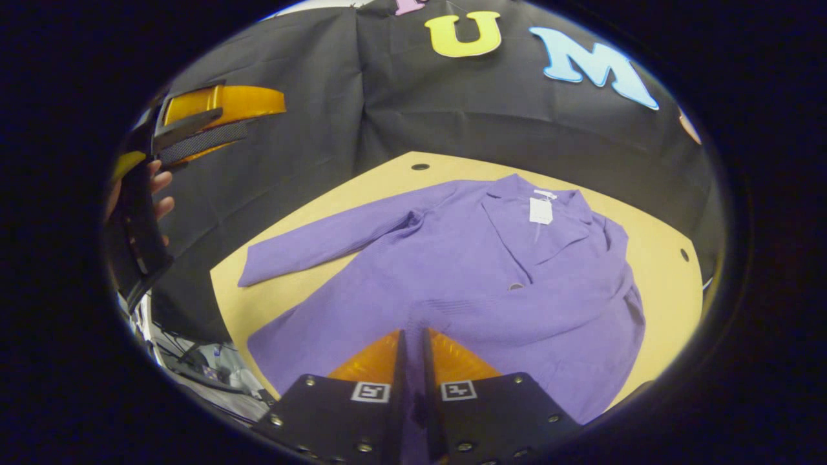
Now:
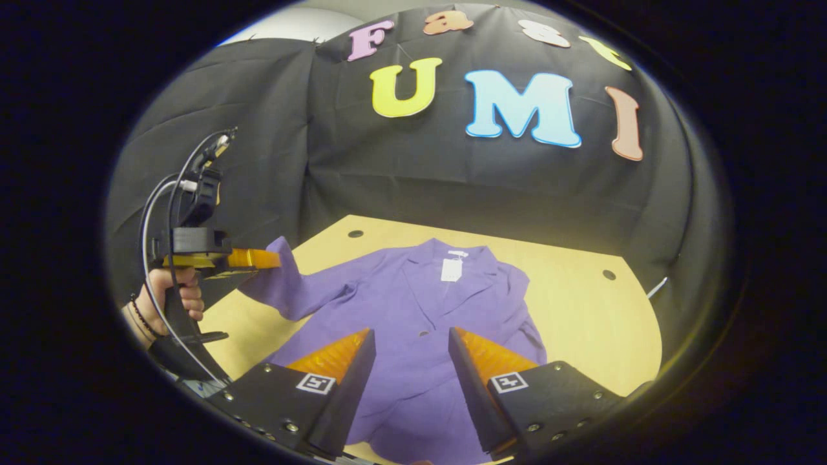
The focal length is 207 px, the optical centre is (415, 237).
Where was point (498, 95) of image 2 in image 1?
[568, 49]
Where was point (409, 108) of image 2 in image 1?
[476, 49]
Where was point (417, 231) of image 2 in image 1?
[492, 168]
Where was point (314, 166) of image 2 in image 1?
[372, 108]
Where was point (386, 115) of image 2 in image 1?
[450, 56]
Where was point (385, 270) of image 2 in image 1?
[460, 204]
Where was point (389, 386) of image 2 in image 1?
hidden
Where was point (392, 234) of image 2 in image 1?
[465, 171]
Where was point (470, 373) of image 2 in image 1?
on the gripper
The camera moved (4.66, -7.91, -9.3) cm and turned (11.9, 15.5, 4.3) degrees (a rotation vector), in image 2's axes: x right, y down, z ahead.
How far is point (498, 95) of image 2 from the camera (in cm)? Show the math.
In image 1: (568, 49)
Lens distortion: too large to triangulate
Estimated depth ≈ 45.3 cm
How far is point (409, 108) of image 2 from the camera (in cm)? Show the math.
In image 1: (476, 49)
Lens distortion: too large to triangulate
Estimated depth ≈ 59.3 cm
